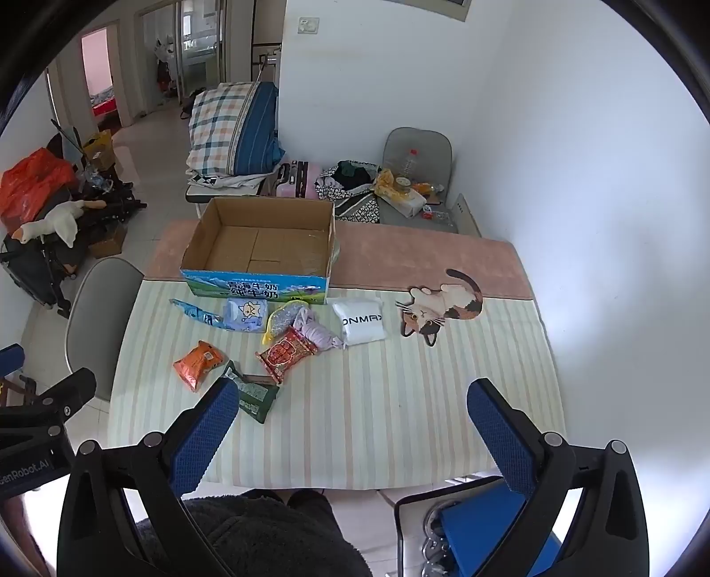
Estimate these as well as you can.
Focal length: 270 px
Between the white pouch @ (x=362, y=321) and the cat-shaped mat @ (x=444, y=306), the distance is 24.8 cm.
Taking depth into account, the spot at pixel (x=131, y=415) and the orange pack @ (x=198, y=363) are 23.3 cm apart.
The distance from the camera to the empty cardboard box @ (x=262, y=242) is 72.5 cm.
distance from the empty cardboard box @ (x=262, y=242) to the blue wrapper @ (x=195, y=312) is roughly 26.9 cm
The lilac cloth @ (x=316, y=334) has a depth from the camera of 60.7 cm.
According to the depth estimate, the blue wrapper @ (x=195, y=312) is 57.8 cm from the camera.
